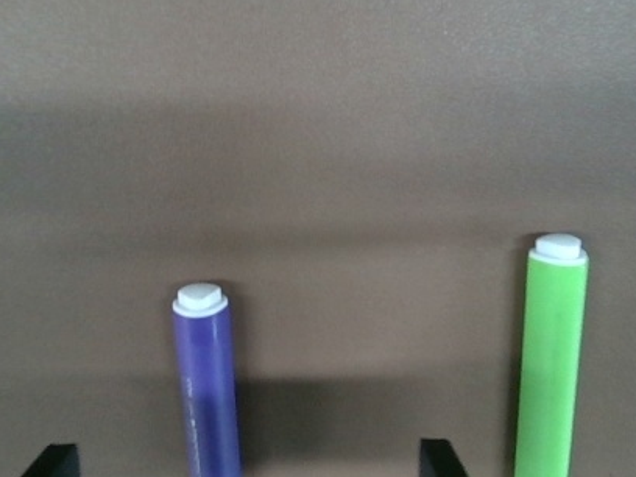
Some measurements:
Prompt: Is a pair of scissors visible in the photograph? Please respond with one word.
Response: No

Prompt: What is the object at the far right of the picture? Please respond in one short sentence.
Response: It is a bright green, pen-like cylinder with a white end.

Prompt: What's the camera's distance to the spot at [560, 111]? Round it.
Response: 17 centimetres

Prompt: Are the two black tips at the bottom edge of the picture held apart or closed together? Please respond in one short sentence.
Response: The two black tips are held apart.

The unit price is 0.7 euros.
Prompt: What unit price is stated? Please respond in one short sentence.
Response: The stated unit price is 0.7 euros.

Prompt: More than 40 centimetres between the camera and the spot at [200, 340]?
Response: no

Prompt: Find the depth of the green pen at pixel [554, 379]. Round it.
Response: 18 centimetres

